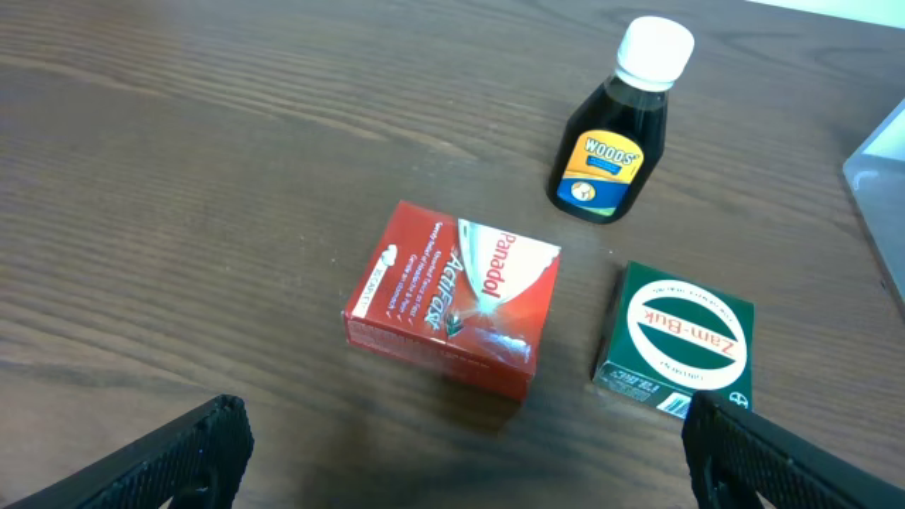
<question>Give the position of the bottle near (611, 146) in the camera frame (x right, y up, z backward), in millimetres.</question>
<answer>80, 56, -237</answer>
